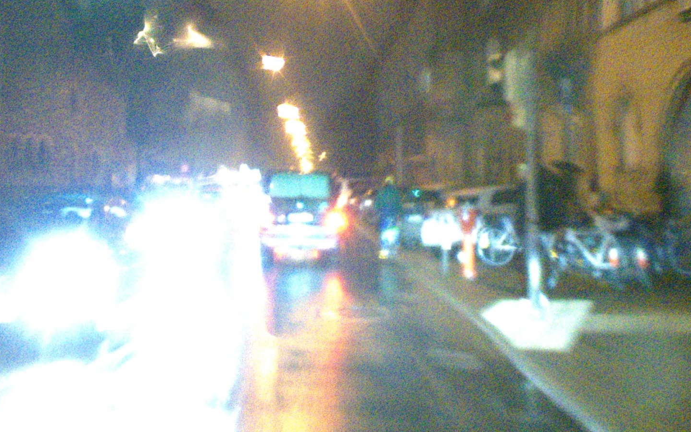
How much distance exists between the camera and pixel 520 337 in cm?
791

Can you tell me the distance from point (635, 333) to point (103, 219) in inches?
242

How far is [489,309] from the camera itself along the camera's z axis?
9110 millimetres

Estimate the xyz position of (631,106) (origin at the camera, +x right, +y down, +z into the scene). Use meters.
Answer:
(7.86, -2.88, 21.47)

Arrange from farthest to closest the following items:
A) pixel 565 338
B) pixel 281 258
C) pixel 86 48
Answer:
1. pixel 86 48
2. pixel 281 258
3. pixel 565 338

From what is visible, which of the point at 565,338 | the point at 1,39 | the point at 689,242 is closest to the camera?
the point at 565,338

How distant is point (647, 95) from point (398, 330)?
14304mm

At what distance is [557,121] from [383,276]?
13087 millimetres

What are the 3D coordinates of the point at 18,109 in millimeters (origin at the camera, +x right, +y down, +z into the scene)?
(-18590, -5739, 43524)

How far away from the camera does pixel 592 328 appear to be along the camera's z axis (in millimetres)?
7970

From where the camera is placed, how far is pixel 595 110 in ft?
76.9

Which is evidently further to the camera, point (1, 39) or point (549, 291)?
point (1, 39)

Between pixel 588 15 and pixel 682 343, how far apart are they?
1894 centimetres

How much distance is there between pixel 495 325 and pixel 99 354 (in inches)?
161

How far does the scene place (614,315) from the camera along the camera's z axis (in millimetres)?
8590

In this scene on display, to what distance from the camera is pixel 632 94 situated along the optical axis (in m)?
21.4

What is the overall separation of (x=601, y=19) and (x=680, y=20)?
529 centimetres

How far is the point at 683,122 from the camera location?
62.2ft

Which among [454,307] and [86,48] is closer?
[454,307]

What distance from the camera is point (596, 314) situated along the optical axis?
339 inches

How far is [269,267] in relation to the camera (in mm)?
16350

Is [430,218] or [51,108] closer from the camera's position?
[430,218]

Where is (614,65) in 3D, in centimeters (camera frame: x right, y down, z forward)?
(757, -406, 2201)
